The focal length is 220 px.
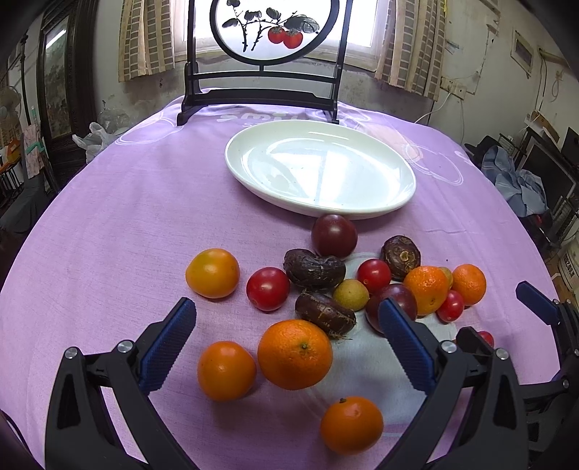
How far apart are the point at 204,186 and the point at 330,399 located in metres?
0.252

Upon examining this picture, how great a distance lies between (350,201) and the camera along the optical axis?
0.815 feet

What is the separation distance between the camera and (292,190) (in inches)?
9.99

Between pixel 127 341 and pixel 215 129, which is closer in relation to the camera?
pixel 127 341

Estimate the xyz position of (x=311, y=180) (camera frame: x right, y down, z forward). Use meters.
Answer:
(0.031, -0.072, 0.271)

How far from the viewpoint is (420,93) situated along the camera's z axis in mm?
725

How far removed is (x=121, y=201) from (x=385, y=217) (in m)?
0.329

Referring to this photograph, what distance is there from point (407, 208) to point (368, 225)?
0.267 ft

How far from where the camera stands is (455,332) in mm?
151

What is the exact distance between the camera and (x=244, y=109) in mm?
459

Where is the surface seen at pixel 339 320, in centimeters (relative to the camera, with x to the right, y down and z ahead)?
(3.2, 5.0, 12.4)

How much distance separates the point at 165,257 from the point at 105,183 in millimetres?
197

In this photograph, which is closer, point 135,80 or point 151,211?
point 151,211

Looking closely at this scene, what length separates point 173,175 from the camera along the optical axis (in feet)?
0.864

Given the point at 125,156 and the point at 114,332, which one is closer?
the point at 114,332

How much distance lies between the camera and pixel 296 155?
1.029ft

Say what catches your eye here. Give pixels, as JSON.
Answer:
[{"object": "round painted screen", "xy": [274, 28]}, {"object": "empty white oval plate", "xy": [394, 202]}, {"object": "white plastic bag", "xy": [92, 139]}]

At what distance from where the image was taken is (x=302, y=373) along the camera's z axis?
0.104 metres
